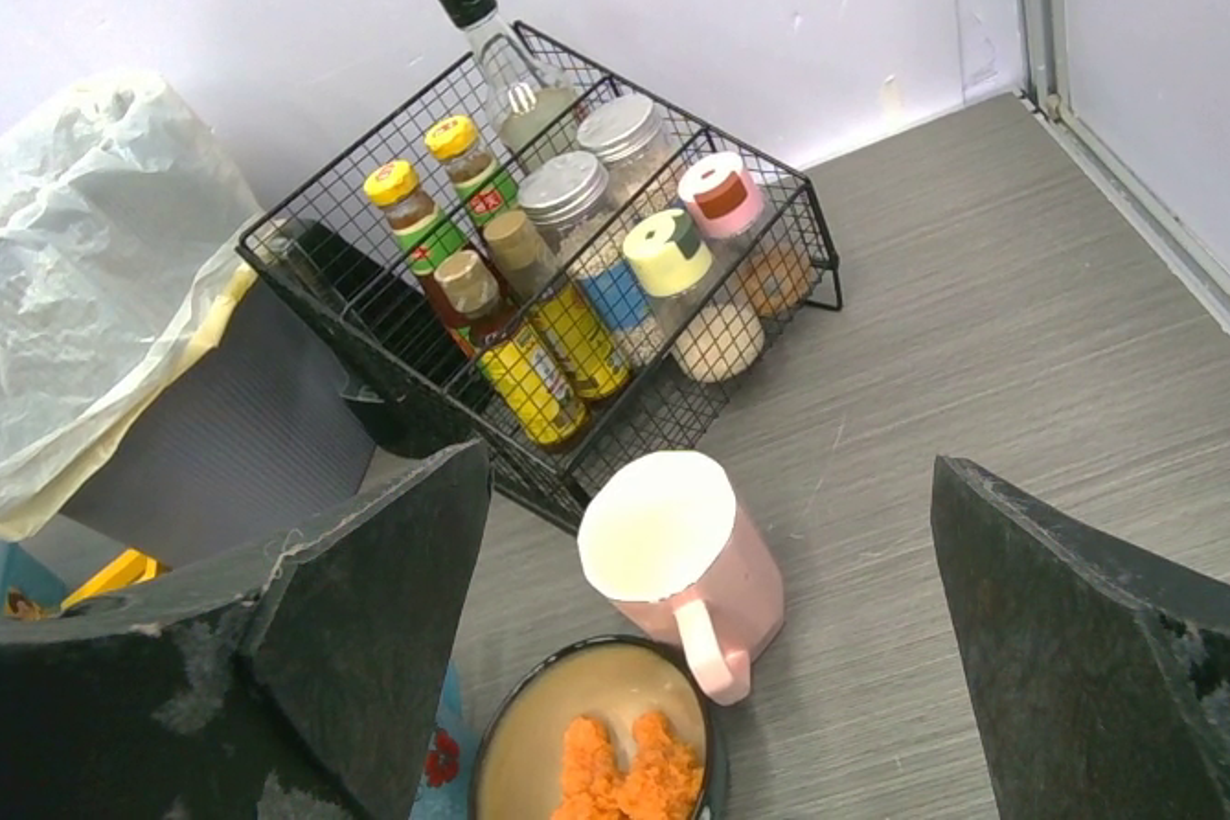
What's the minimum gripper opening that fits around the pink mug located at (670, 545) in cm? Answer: 7.3 cm
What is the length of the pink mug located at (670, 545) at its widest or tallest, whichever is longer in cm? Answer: 11.9 cm
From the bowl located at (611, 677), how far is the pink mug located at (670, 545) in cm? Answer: 9.4 cm
